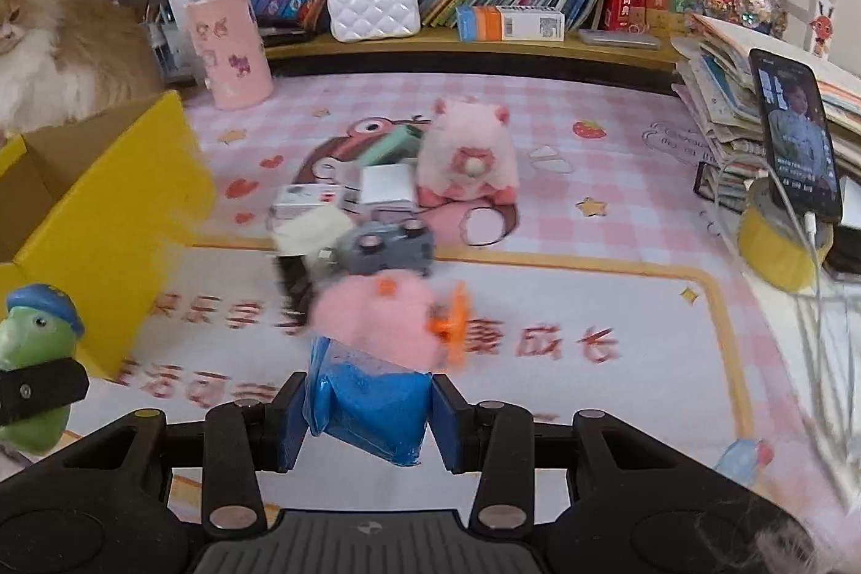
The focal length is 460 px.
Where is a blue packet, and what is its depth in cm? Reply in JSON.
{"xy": [371, 403], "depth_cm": 11.6}
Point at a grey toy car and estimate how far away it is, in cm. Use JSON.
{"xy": [371, 248], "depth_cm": 28.3}
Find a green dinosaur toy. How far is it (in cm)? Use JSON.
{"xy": [40, 329], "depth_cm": 15.8}
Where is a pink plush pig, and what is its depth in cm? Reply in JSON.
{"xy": [466, 157], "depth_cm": 29.6}
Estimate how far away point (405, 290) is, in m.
0.239
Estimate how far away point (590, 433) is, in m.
0.078
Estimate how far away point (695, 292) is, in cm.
26.6
